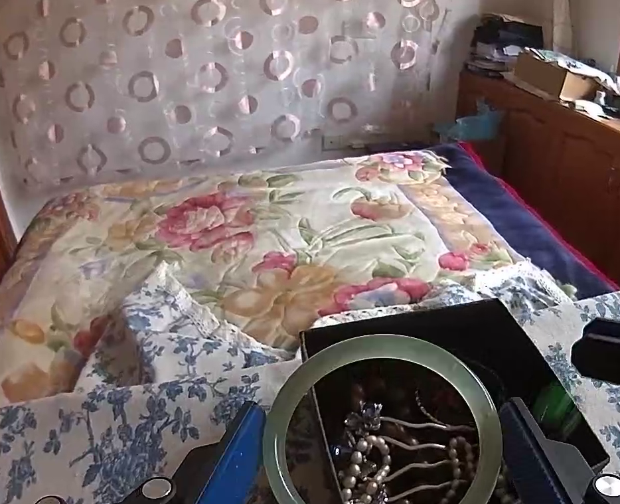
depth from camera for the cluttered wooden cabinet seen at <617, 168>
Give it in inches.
Roughly 43.9 in.
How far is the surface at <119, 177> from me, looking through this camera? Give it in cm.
Roughly 188.0 cm.
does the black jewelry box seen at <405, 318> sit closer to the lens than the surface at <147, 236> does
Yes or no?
Yes.
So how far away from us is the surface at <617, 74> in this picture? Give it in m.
Roughly 1.358 m.
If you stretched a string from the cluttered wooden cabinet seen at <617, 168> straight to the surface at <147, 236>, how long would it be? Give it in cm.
Roughly 151.6 cm.
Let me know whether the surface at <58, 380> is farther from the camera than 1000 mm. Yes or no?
No.
